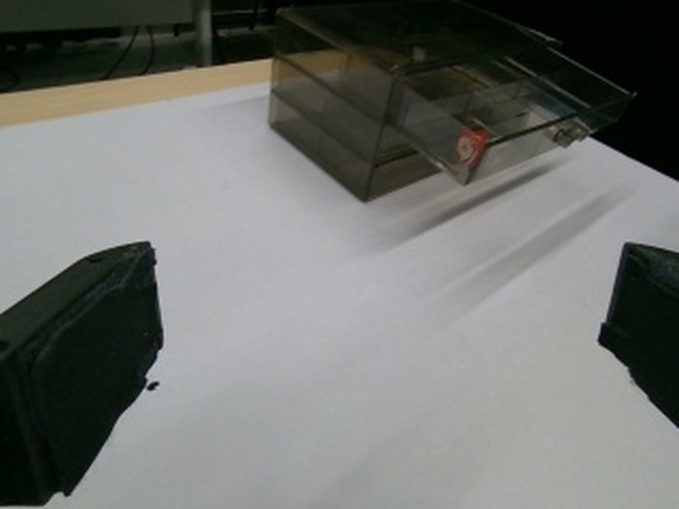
[request] What's the camera's distance to the point at 192,104? In inches, please.
[reply] 17 inches
[request] What's the depth of the drawer box at 412,96 in this frame? In inches, please.
[reply] 12 inches
[request] The point at 185,289 — depth? In inches, please.
[reply] 11 inches
[request] Depth of the point at 635,452 from the viewer? In inches, please.
[reply] 9 inches
[request] For this image, is the camera closer to the point at 597,102 or not, when compared with the point at 41,361? Return a boolean.
[reply] false
